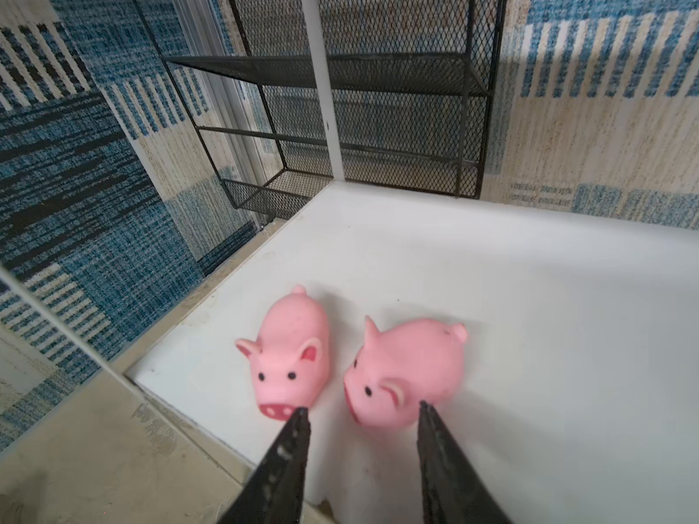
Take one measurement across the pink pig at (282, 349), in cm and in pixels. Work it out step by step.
Real size ≈ 3.3 cm
Opposite edges: (260, 327), (321, 389)
Apparent size = √((321 − 260)² + (389 − 327)²) = 87 px
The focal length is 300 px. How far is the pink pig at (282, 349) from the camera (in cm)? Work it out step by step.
Depth = focal length × real size ÷ apparent size = 300 × 3.3 ÷ 87 = 11.4 cm
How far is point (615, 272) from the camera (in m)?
0.15
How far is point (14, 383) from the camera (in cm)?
34.0
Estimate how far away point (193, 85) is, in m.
0.45
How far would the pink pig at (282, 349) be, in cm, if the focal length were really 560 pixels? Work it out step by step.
Depth = focal length × real size ÷ apparent size = 560 × 3.3 ÷ 87 = 21.2 cm
